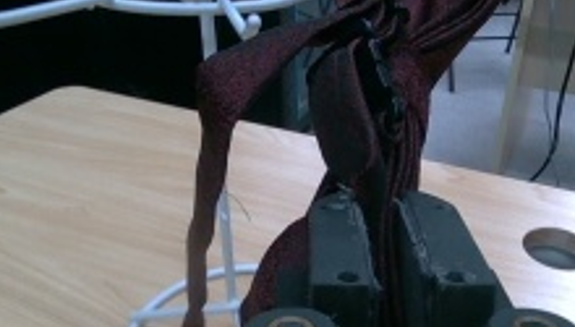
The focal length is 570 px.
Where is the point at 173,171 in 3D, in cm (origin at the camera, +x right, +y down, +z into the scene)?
(-9.6, 0.8, 50.0)

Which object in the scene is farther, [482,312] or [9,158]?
[9,158]

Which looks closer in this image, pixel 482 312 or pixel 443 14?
pixel 482 312

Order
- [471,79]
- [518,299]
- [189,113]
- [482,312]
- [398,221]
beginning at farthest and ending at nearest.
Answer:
1. [471,79]
2. [189,113]
3. [518,299]
4. [398,221]
5. [482,312]

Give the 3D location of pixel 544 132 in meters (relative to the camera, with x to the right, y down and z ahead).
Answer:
(0.782, -0.095, 1.676)

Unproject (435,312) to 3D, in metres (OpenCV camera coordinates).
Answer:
(0.020, 0.020, 0.074)

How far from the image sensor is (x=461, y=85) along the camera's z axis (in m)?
2.35

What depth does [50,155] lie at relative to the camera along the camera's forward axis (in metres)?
0.53

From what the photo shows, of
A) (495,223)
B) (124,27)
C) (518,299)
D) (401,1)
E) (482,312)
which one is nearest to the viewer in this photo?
(482,312)

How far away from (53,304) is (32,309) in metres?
0.01

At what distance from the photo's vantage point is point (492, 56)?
2.63 meters

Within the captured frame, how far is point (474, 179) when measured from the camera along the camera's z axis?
1.545ft

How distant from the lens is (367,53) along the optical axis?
10.9cm

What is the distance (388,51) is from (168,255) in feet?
1.03

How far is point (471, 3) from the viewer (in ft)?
0.40

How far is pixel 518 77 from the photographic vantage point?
4.904 feet

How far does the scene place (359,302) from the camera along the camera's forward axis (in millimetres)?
75

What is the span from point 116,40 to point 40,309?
1.13 metres

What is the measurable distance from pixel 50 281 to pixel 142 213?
88mm

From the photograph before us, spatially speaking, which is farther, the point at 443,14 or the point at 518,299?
the point at 518,299

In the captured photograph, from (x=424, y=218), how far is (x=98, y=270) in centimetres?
33.7

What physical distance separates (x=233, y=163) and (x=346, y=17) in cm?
40.0

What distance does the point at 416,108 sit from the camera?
0.12 m
